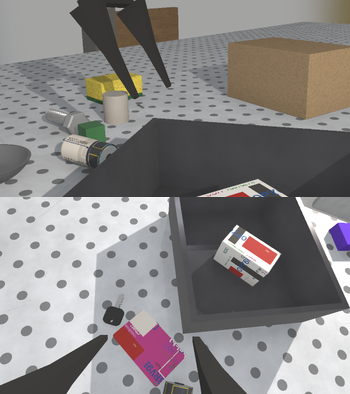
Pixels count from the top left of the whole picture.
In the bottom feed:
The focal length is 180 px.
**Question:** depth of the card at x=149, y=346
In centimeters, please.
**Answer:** 23.8

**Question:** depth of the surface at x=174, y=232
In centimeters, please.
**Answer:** 25.7

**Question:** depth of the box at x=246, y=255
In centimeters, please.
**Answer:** 24.3

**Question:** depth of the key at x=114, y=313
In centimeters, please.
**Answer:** 24.7

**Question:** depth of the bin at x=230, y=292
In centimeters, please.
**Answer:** 27.3

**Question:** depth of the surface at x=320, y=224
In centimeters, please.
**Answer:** 34.0

